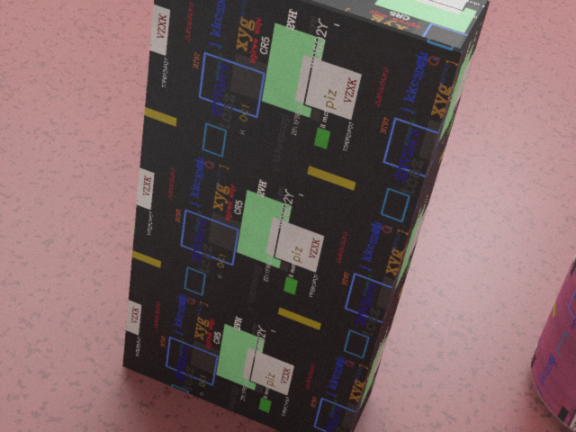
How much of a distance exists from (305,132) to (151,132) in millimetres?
57

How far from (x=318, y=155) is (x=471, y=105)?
0.317m

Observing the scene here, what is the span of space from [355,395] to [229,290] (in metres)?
0.061

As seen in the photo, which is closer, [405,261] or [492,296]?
[405,261]

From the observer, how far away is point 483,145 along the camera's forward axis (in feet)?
1.986

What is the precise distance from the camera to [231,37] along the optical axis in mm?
327

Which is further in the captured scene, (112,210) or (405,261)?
(112,210)

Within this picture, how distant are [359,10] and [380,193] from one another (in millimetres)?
60

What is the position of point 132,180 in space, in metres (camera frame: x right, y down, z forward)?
(-0.077, -0.018, 0.530)

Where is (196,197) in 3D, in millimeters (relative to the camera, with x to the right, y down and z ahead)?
(-32, -6, 368)

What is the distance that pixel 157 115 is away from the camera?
13.96 inches

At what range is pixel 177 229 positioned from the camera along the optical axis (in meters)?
0.380

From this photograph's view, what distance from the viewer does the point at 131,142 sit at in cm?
55.4

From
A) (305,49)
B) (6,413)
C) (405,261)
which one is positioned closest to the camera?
(305,49)

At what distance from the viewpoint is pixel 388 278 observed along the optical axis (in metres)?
0.357

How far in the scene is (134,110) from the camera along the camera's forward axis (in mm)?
578

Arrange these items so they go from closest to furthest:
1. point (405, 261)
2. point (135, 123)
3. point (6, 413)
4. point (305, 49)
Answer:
point (305, 49) → point (405, 261) → point (6, 413) → point (135, 123)

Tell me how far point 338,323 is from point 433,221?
0.586 feet

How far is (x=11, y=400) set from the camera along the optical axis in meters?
0.411

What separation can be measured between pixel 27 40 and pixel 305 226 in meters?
0.320

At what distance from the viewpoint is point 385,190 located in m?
0.337

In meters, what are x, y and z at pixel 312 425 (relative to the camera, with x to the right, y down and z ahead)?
(0.010, 0.081, 0.410)

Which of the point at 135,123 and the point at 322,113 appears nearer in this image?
the point at 322,113
